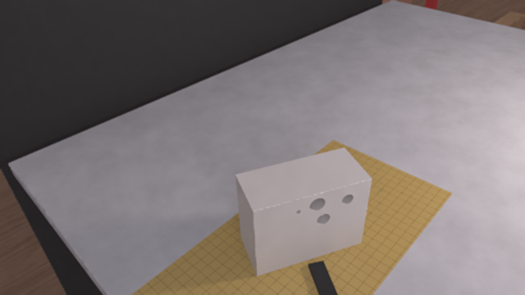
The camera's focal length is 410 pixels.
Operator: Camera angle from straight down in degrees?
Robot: Around 54°
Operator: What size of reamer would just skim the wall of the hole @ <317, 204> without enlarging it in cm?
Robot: Around 2 cm
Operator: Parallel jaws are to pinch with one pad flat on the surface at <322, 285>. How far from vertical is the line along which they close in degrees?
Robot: Around 1°
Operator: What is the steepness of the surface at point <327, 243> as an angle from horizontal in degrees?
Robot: Around 90°
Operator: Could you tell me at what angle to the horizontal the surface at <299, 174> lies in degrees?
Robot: Around 0°
